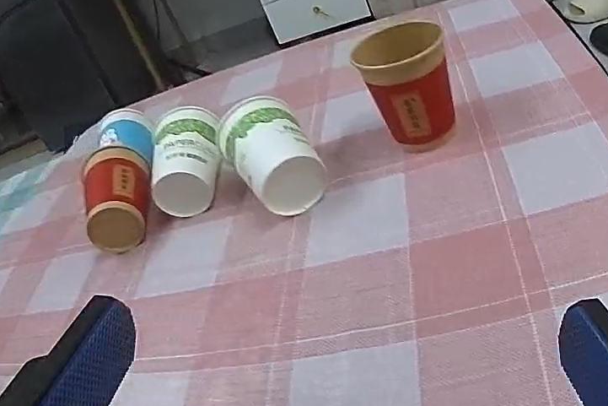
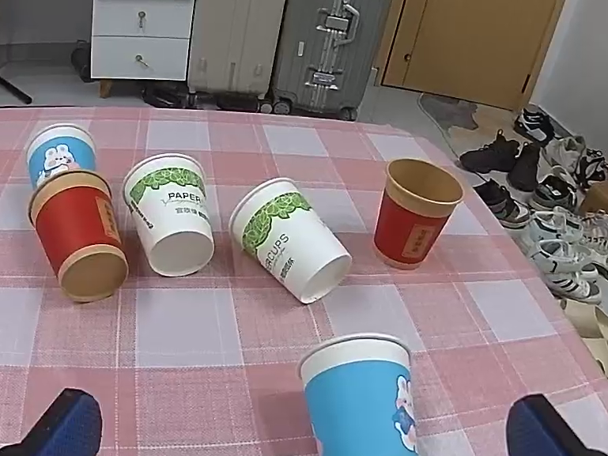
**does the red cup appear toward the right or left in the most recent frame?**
right

